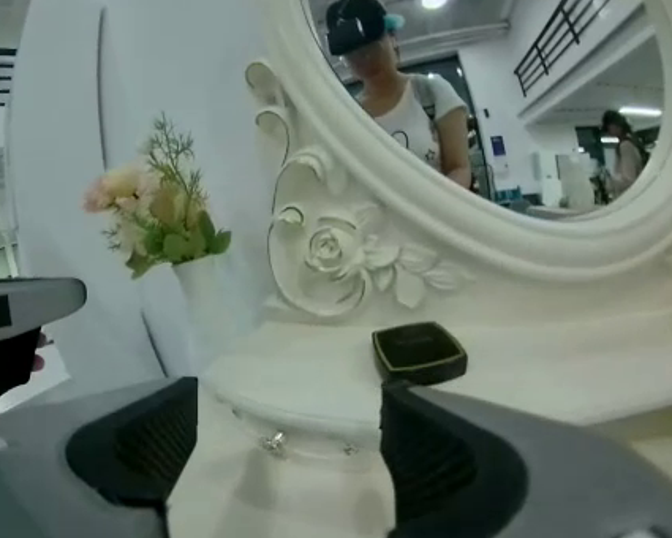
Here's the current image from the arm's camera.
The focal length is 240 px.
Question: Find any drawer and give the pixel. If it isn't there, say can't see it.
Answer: <310, 424>

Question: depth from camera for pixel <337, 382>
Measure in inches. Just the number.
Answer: 7

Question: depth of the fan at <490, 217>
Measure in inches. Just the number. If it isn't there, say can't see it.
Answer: can't see it

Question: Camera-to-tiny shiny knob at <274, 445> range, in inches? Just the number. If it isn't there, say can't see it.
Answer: 8

